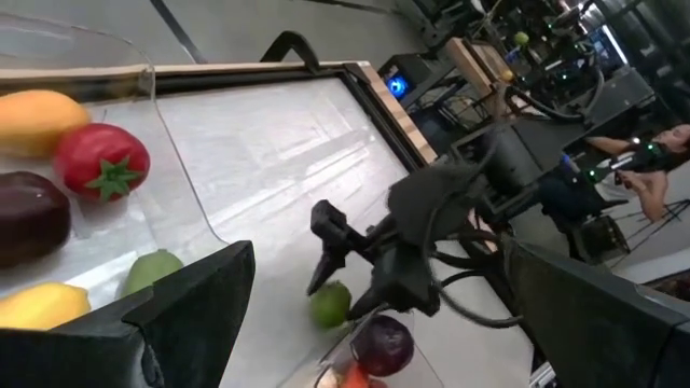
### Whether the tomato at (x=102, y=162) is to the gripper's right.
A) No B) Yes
A

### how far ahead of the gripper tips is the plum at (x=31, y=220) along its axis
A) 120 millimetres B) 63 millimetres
A

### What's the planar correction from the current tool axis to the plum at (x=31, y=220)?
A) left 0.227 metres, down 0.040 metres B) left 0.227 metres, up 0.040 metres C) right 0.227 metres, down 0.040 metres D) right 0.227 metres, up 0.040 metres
A

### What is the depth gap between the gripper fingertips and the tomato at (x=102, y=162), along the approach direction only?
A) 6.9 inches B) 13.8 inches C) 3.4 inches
A

